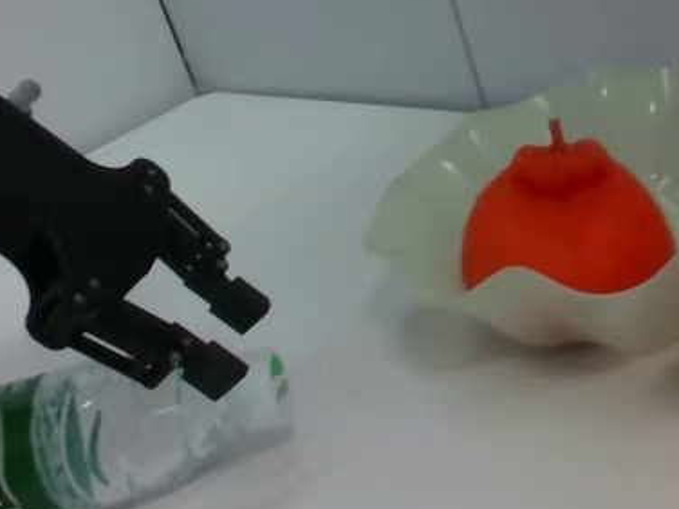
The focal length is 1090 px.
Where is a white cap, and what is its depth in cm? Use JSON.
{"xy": [259, 405], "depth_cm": 43.7}
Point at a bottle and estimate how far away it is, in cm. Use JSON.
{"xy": [62, 444], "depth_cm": 43.3}
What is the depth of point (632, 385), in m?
0.42
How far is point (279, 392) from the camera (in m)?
0.44
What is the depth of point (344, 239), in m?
0.64
